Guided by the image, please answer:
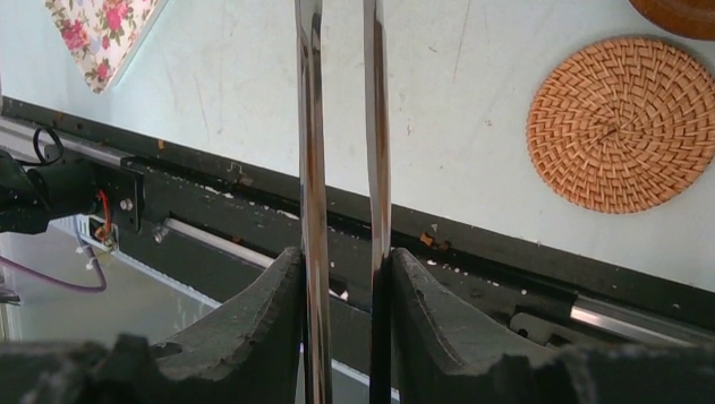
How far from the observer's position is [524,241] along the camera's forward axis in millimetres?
327

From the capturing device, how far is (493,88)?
315 millimetres

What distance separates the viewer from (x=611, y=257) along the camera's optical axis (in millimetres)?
299

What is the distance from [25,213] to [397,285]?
1.681ft

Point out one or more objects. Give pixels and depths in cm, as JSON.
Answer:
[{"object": "woven coaster", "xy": [626, 123], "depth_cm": 27.5}]

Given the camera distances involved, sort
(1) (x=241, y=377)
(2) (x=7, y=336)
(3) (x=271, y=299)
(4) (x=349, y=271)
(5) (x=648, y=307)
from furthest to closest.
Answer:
(2) (x=7, y=336) > (4) (x=349, y=271) > (5) (x=648, y=307) > (3) (x=271, y=299) > (1) (x=241, y=377)

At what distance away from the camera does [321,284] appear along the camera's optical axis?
130 mm

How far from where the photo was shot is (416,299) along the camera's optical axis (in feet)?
0.33

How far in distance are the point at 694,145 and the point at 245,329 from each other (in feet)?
0.89

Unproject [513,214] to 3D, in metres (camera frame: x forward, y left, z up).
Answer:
(0.325, -0.103, -0.008)

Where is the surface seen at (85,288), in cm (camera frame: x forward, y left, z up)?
(65.6, 37.2, -11.7)

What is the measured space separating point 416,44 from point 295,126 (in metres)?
0.12

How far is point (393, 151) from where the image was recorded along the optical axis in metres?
0.36

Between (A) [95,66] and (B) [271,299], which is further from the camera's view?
(A) [95,66]

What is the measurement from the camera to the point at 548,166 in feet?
0.99

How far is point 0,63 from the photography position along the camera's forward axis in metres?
0.66

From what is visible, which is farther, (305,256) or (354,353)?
(354,353)

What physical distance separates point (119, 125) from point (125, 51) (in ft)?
0.28
